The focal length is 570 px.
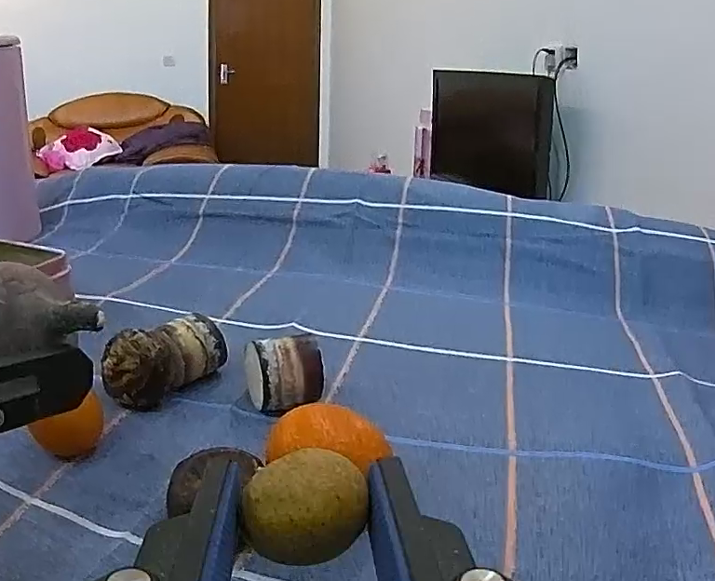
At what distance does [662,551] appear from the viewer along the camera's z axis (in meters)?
0.177

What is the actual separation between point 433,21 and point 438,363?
256.4 cm

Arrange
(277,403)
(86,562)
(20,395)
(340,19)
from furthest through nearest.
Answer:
(340,19) > (277,403) > (86,562) > (20,395)

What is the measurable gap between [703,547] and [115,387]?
0.265m

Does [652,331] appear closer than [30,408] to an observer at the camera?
No

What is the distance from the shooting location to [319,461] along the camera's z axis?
112mm

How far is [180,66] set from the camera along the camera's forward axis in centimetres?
399.7

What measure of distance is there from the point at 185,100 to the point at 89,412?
4.336 metres

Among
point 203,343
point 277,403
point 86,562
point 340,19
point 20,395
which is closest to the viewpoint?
point 20,395

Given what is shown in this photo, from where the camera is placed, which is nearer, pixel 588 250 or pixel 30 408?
pixel 30 408

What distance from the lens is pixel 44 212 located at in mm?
561

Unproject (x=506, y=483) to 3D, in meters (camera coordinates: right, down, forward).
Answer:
(0.062, 0.077, 0.217)

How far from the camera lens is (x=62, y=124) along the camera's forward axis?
11.399ft

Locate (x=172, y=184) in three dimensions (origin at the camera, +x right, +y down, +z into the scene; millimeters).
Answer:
(-176, -104, 525)

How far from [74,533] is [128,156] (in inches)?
138.52

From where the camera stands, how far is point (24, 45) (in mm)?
3538

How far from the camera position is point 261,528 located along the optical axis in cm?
10.4

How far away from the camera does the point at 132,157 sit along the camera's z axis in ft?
10.823

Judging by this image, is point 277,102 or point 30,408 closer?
point 30,408

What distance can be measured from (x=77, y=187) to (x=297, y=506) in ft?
1.849

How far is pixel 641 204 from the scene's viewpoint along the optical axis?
1386 mm

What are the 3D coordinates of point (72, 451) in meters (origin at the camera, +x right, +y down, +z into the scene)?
(-0.117, 0.066, 0.209)

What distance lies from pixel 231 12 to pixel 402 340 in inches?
171.98
